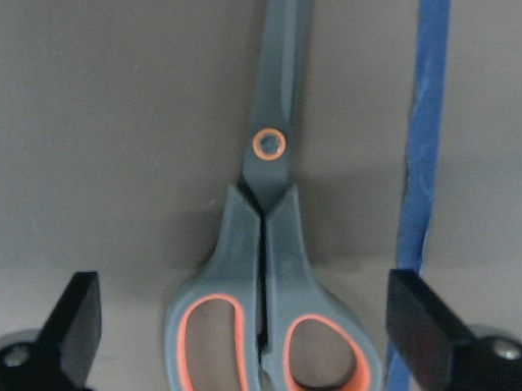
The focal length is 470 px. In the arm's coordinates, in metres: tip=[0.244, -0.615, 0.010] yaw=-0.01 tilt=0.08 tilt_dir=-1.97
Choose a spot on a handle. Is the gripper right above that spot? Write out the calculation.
Handle: at (226, 279)
Spot straight below the gripper: (239, 305)
Error right in the image ≈ -0.004 m
Error up in the image ≈ 0.010 m
Image right, in the arm's axes = (cos(yaw), sin(yaw)) = (cos(-0.01), sin(-0.01)) = (1.000, -0.010)
Image up, in the arm's axes = (-sin(yaw), cos(yaw)) = (0.010, 1.000)
Move = error right × image right + error up × image up = -0.004 × (1.000, -0.010) + 0.010 × (0.010, 1.000) = (-0.004, 0.010) m
Target = tip + move = (0.244, -0.615) + (-0.004, 0.010) = (0.240, -0.605) m
Distance to move = √((-0.004)² + 0.010²) = 0.011 m
Lined up (within 0.02 m)? 0.011 < 0.02, so yes
